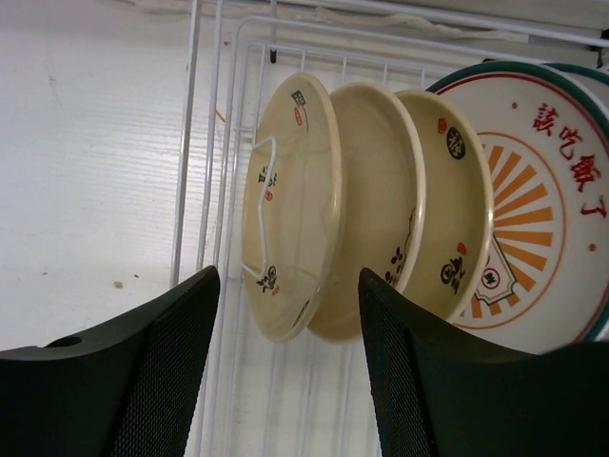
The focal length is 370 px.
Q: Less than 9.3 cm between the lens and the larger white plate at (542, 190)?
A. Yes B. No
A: B
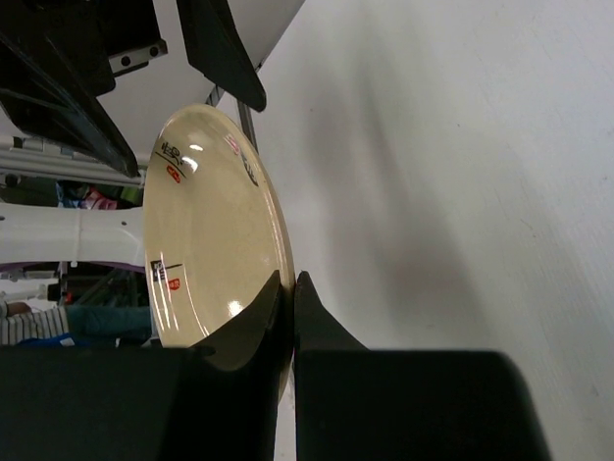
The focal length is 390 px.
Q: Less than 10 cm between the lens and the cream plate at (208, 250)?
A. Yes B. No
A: B
